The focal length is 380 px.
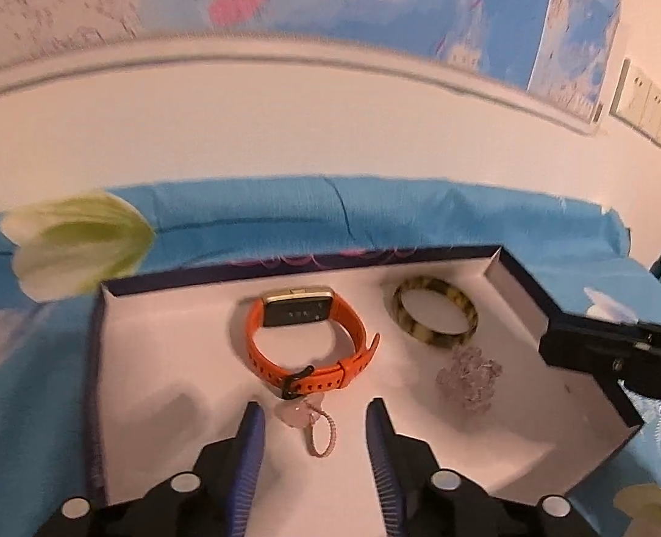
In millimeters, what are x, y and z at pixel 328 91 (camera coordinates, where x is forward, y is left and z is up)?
(261, 0, 134)

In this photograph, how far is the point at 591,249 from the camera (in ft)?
1.412

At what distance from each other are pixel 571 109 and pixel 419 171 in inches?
8.66

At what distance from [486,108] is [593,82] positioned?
0.591ft

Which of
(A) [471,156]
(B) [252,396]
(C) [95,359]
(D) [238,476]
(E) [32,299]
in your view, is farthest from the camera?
(A) [471,156]

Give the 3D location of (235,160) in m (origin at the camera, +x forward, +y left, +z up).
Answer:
(0.269, 0.070, 0.082)

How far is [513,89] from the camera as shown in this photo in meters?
0.306

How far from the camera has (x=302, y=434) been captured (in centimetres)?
16.5

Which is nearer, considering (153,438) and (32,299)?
(153,438)

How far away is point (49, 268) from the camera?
0.225 m

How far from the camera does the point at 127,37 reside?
7.24 inches

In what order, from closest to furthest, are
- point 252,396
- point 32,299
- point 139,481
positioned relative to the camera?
point 139,481, point 252,396, point 32,299

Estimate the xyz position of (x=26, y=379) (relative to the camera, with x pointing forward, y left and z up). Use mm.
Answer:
(150, 168, -55)

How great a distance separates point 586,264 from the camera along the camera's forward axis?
379 millimetres

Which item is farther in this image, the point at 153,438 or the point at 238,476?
the point at 153,438

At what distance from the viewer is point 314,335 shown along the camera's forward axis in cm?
21.6

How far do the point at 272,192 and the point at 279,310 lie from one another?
0.110 metres

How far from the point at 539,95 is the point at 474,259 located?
20.5 centimetres

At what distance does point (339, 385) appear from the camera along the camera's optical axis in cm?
18.8

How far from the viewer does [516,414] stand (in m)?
0.195

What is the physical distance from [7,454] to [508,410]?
28.0 centimetres

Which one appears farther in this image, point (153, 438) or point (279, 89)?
point (279, 89)

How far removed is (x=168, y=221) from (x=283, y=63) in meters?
0.140
